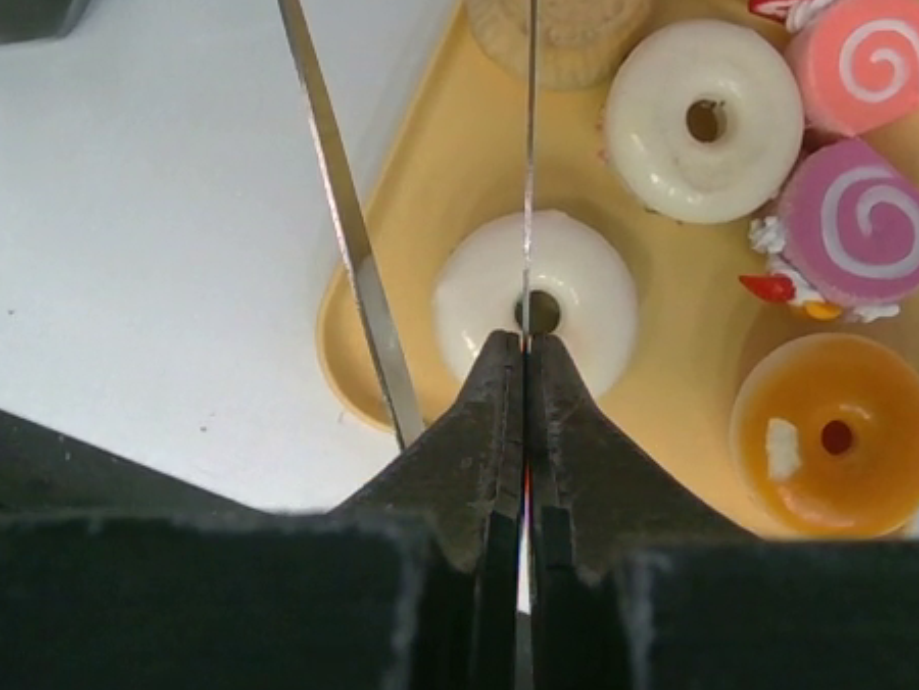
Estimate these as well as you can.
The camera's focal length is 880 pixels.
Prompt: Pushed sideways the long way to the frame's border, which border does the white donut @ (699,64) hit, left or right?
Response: left

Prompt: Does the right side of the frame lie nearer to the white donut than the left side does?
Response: yes

